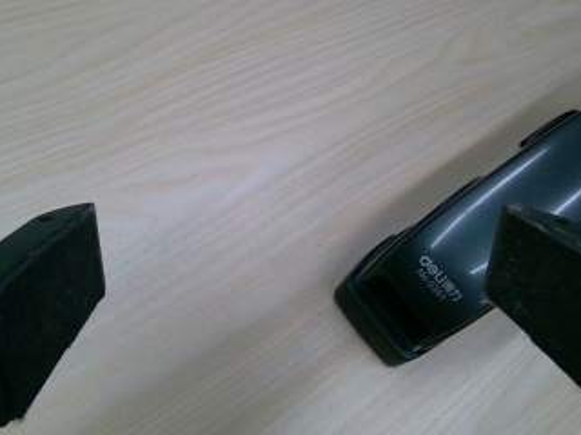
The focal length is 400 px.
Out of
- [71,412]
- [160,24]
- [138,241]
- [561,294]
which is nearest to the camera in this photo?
[561,294]

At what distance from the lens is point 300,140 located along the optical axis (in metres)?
0.239

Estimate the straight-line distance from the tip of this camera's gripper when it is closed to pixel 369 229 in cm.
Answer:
11.5

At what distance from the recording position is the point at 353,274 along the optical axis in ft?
0.614

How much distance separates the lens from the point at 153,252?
7.37 inches

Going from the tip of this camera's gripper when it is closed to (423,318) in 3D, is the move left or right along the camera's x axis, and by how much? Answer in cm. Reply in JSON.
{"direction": "right", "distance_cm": 5.3}

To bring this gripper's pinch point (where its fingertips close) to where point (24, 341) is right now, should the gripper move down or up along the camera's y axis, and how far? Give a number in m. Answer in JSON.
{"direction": "down", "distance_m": 0.018}

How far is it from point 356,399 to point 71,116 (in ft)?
0.682

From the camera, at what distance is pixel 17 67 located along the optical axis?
0.220 m

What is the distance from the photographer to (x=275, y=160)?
0.747 ft

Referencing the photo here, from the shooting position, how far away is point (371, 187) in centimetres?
23.3

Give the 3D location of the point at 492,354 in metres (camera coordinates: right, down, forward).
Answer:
(0.100, 0.068, 0.201)

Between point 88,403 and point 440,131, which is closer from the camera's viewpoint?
point 88,403

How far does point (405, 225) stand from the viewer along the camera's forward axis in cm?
22.6

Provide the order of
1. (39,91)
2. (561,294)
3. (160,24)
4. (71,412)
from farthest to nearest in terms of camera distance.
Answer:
(160,24) > (39,91) > (71,412) > (561,294)

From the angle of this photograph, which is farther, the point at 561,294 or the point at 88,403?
the point at 88,403

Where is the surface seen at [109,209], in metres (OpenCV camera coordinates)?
(-0.091, -0.004, 0.192)

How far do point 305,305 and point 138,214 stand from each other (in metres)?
0.095

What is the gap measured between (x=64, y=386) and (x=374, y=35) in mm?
298

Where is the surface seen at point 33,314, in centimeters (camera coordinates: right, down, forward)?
(-4.3, 1.6, 6.4)

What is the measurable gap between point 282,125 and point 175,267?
0.358ft

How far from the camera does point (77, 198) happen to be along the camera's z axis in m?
0.192

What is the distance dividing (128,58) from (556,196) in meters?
0.246

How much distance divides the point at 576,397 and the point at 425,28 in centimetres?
26.9

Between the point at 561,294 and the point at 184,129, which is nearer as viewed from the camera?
the point at 561,294

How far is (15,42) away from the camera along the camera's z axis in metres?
0.228

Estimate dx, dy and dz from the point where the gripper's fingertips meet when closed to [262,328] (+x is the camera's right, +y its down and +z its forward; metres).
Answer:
(-0.016, 0.050, 0.070)
